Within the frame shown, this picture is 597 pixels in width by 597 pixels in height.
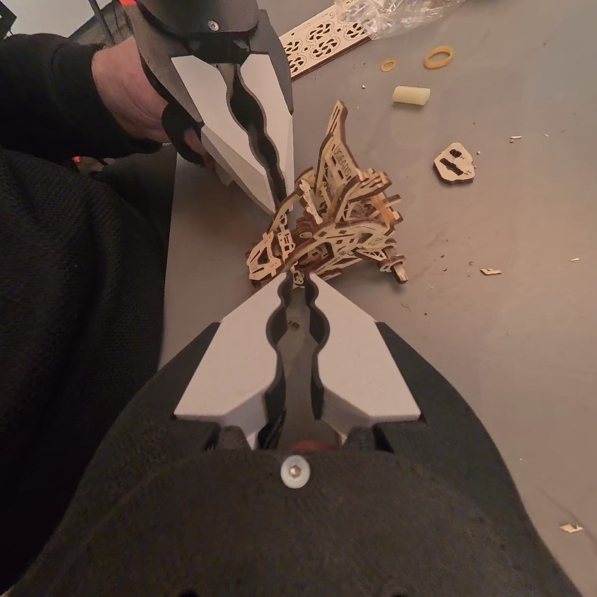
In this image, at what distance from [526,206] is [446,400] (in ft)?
0.472

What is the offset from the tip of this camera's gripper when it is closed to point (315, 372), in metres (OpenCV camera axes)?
(0.005, 0.037, -0.077)

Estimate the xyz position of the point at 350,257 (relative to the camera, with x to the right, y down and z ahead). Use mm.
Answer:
(31, -24, 148)

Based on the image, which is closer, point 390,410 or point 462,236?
point 390,410

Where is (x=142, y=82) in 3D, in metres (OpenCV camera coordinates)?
(-0.109, -0.150, 0.174)

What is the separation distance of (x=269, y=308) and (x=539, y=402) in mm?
130

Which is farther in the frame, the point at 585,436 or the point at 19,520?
the point at 19,520

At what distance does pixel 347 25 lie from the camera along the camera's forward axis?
0.852 feet

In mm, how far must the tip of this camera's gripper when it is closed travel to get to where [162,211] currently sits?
208

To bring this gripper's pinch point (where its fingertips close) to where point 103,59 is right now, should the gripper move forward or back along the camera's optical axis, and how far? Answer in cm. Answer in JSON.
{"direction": "forward", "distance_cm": 3.1}

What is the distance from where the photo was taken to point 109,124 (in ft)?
0.709

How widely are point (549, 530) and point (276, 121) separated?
24.6cm

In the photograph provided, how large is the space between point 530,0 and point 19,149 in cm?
44.7

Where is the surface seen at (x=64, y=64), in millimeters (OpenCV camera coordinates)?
(-178, -178, 191)

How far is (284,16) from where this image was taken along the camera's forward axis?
0.318 m

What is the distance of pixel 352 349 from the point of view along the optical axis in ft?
0.273

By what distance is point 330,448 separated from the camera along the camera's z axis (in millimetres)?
138

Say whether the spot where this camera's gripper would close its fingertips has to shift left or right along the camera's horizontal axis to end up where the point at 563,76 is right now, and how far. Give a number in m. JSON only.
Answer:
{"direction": "right", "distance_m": 0.171}

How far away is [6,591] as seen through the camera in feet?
0.496

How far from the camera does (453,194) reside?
162mm

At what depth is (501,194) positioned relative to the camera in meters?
0.151

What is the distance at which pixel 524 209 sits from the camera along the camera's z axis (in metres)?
0.144

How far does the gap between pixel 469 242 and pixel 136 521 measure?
0.181m

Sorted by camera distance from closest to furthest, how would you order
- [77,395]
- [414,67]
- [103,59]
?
[77,395] → [103,59] → [414,67]

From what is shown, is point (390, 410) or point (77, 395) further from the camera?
point (77, 395)

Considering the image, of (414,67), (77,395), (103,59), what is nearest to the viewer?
(77,395)

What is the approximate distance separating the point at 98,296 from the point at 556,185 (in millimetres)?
287
